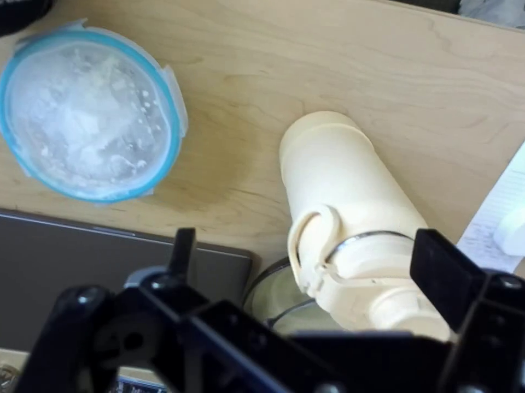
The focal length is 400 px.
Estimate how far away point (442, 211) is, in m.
0.487
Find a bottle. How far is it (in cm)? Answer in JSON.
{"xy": [339, 169], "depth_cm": 31.1}
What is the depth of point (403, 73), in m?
0.407
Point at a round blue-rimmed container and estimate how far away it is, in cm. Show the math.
Pixel: (91, 115)
Endpoints: (3, 70), (176, 156)
Size in the image = √((176 - 3)² + (156 - 70)²) = 193 px
True size ≈ 16.1 cm
Distance = focal length · true size / size in the image = 400 · 16.1 / 193 = 33.4 cm
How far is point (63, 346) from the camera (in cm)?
8.9
